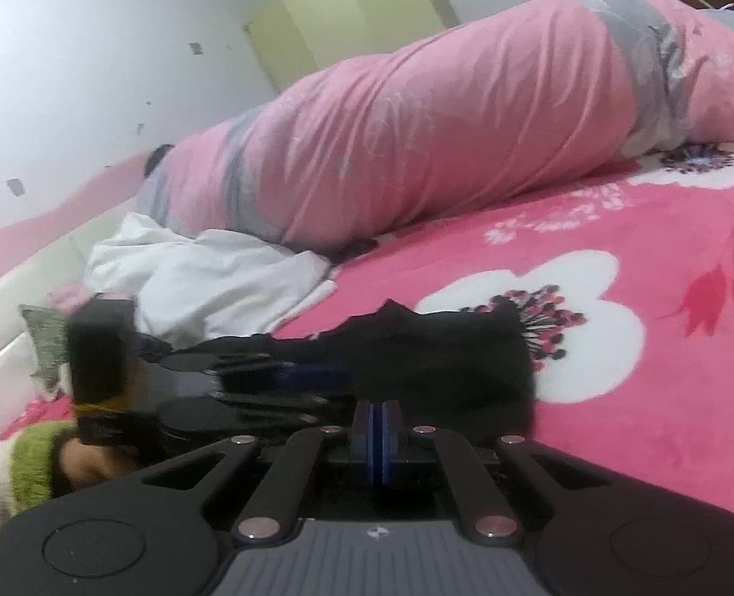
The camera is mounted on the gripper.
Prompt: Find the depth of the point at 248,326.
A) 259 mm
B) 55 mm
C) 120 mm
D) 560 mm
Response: D

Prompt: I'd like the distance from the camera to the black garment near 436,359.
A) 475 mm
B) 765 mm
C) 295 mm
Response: C

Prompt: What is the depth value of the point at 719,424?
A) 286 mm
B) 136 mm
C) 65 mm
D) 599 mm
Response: B

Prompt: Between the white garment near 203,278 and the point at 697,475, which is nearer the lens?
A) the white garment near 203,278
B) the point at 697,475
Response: B

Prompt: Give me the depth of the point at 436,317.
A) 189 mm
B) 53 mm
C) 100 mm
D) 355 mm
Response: D

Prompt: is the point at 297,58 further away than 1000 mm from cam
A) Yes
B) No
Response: A

